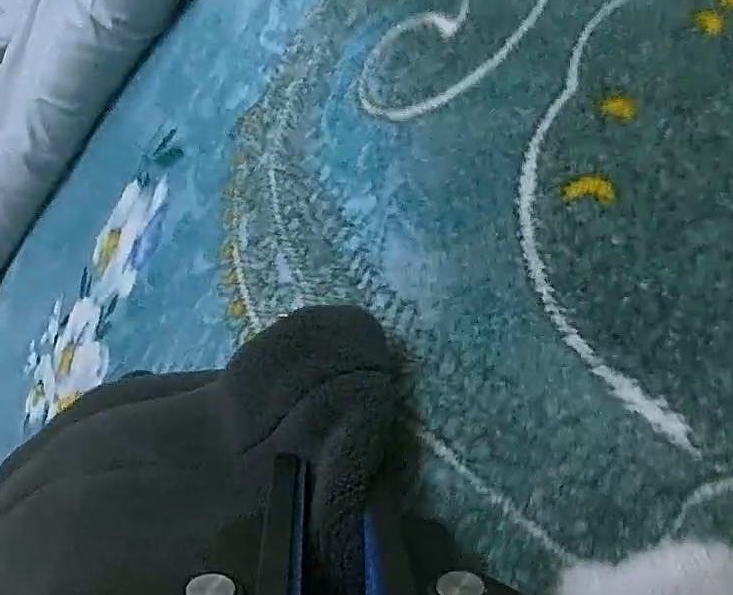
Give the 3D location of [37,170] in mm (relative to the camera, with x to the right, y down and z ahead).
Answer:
(-282, -112, 465)

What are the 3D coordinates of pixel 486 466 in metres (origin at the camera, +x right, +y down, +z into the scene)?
(0.023, 0.032, 0.112)

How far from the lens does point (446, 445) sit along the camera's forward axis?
12.1 centimetres

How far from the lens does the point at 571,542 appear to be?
0.307 feet

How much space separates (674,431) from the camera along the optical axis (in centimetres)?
8.7

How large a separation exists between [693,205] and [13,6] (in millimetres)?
1007

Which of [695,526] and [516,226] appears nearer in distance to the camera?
[695,526]

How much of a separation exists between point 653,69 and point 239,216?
149mm

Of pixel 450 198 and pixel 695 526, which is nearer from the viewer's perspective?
pixel 695 526

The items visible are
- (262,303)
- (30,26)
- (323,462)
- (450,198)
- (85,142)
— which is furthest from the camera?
(30,26)

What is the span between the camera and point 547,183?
4.76 inches

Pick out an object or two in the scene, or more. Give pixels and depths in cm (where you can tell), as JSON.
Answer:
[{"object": "grey-blue flowered quilt", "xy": [43, 28]}, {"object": "teal flowered blanket", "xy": [670, 228], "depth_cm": 9.8}, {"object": "dark grey fleece garment", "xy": [140, 456]}]

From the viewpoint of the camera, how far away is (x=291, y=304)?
0.569 feet

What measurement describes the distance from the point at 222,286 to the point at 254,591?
142 millimetres

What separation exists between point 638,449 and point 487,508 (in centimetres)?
3.2

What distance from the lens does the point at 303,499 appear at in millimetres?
103

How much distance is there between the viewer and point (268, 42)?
24.4 cm

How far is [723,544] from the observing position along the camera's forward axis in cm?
7.4
